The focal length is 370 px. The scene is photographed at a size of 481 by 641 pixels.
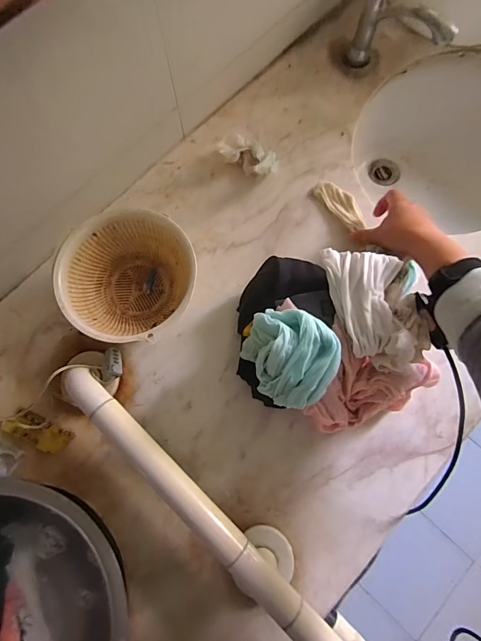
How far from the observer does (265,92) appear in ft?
1.994

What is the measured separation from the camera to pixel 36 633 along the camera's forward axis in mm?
460

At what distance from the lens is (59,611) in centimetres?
47.3

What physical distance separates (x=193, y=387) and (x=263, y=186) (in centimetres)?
32.3

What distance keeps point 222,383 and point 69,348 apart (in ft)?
0.721

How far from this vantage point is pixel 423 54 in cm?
62.5

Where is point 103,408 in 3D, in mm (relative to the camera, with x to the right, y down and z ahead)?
(-159, 102, 425)

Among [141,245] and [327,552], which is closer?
[327,552]

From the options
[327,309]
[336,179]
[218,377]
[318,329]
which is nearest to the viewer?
[318,329]

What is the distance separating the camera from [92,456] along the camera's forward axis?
0.475 m

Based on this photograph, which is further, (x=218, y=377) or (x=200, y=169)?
(x=200, y=169)

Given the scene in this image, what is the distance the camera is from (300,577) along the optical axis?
17.61 inches

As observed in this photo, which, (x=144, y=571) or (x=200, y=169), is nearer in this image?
(x=144, y=571)

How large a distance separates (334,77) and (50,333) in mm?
610

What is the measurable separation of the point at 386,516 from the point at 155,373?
0.351m

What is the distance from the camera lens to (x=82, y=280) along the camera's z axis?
496 mm

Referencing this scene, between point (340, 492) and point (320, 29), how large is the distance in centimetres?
75.3

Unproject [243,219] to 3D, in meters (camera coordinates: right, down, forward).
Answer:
(0.004, -0.155, 0.562)

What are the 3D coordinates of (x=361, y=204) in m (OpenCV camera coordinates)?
(0.183, -0.176, 0.558)

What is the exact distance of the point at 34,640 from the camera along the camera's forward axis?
45.7 centimetres

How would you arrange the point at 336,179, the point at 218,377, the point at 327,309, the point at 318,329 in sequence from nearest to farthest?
the point at 318,329
the point at 327,309
the point at 218,377
the point at 336,179

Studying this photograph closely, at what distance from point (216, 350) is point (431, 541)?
113.6 cm

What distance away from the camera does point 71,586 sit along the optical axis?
0.475 m
